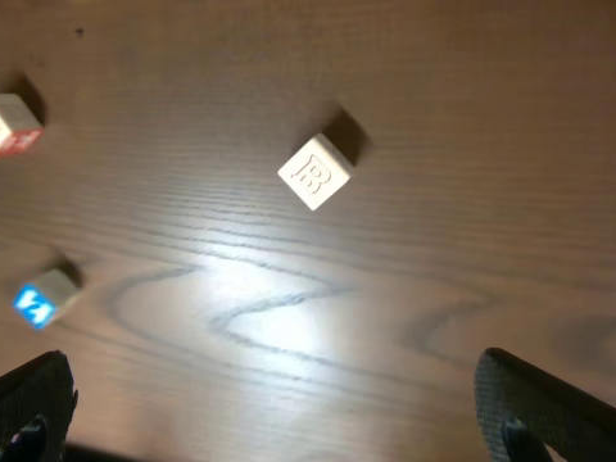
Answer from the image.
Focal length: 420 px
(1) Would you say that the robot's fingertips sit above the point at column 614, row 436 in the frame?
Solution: Yes
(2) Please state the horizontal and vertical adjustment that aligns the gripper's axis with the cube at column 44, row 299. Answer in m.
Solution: Left 0.169 metres / down 0.107 metres
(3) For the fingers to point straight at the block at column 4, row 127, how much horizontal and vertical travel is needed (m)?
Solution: Left 0.177 metres / up 0.018 metres
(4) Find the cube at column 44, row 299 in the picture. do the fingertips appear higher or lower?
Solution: Lower
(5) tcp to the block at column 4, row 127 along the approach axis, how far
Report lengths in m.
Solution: 0.206 metres
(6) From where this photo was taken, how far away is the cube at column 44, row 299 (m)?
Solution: 0.313 metres
